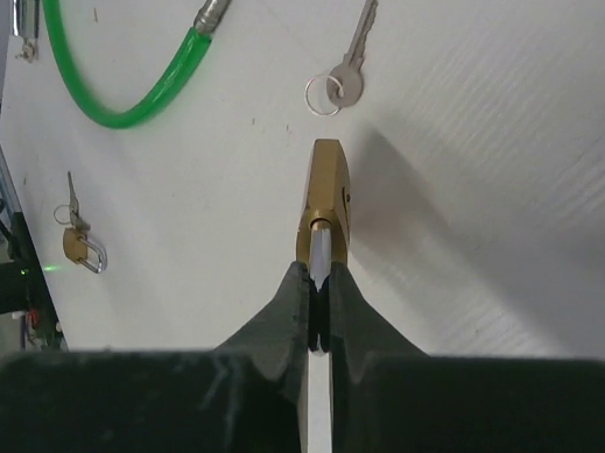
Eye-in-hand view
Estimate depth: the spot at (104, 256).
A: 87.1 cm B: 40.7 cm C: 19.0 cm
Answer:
B
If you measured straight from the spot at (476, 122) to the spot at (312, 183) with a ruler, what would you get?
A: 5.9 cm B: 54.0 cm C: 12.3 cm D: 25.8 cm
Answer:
A
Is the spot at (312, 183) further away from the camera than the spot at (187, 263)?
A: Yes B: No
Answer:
B
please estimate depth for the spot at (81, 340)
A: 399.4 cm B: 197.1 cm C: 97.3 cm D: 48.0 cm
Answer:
D
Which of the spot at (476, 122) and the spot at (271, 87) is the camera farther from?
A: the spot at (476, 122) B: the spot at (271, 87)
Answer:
B
